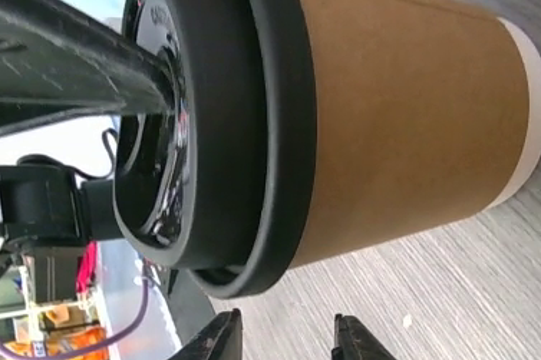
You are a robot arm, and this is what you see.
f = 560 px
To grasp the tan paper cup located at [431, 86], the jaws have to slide right.
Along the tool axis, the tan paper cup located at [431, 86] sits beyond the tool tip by 2.7 cm.
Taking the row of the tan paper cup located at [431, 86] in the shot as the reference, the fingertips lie below it.
